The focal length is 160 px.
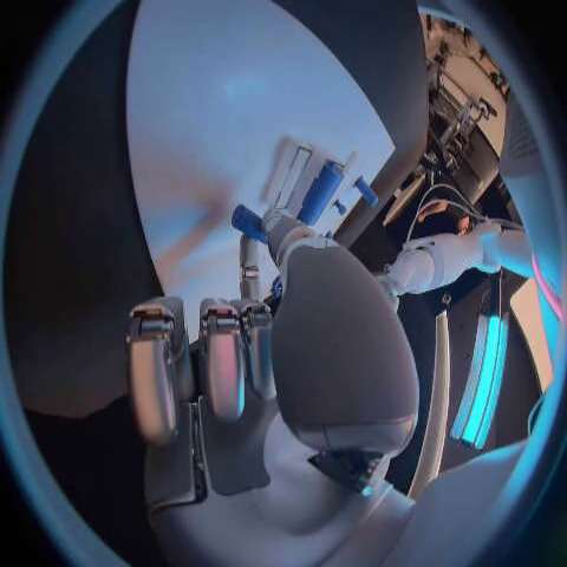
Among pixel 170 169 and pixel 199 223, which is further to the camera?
pixel 199 223

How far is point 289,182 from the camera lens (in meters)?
0.136

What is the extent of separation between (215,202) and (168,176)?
43mm

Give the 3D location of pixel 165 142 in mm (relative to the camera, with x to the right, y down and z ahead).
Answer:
(-62, -62, 60)

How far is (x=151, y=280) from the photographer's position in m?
0.118

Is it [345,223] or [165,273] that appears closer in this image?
[165,273]

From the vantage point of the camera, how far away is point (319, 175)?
138 millimetres

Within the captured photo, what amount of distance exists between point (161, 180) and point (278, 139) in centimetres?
8.8

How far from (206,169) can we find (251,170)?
0.037 metres

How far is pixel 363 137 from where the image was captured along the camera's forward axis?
0.509 ft

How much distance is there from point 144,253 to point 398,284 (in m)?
0.469

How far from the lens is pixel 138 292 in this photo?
0.114 m

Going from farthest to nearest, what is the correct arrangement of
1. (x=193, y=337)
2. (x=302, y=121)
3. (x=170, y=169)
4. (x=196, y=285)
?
(x=193, y=337) → (x=196, y=285) → (x=302, y=121) → (x=170, y=169)

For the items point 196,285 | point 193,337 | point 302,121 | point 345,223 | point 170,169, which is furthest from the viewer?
point 345,223

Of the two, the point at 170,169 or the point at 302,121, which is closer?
the point at 170,169

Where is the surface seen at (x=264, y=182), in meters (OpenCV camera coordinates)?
(-0.014, -0.073, 0.131)

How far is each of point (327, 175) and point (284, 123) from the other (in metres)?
0.059

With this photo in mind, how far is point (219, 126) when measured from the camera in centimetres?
7.4

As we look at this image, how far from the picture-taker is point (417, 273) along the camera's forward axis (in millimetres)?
303

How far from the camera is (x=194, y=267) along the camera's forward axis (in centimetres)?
14.9

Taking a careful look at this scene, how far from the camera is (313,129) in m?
0.114

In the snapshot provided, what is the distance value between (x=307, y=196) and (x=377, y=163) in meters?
0.207

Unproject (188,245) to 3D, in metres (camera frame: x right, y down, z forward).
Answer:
(-0.080, -0.027, 0.125)
